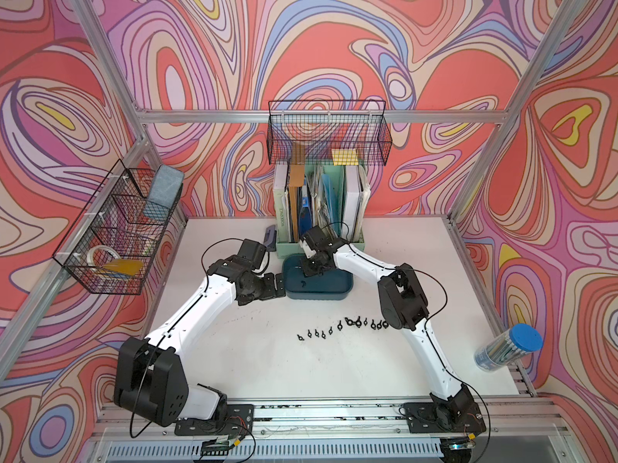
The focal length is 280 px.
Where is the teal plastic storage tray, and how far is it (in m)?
(329, 283), 1.013 m
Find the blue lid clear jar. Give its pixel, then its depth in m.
(512, 344), 0.698 m
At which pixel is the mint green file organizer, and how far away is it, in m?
(306, 196), 0.982 m
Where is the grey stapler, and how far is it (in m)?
(270, 242), 1.078 m
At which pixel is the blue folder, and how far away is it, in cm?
(305, 217), 97.8 cm
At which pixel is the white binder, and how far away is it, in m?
(350, 205), 0.971 m
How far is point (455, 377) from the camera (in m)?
0.655
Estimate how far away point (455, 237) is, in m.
1.199
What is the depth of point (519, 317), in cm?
89.4
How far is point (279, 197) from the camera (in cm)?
93.2
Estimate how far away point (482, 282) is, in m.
1.078
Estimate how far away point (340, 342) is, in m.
0.884
